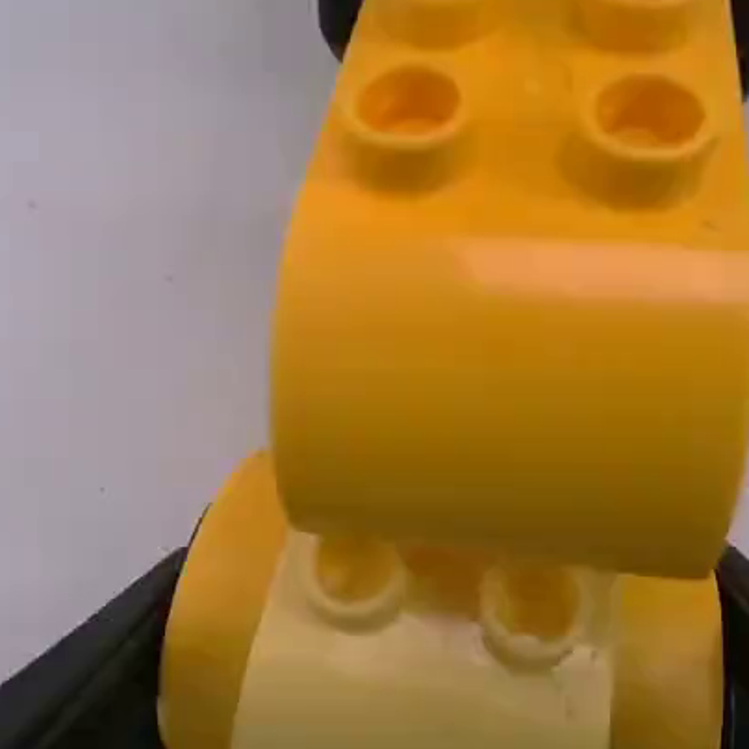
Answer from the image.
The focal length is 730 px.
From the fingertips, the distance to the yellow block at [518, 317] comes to 5.8 centimetres.
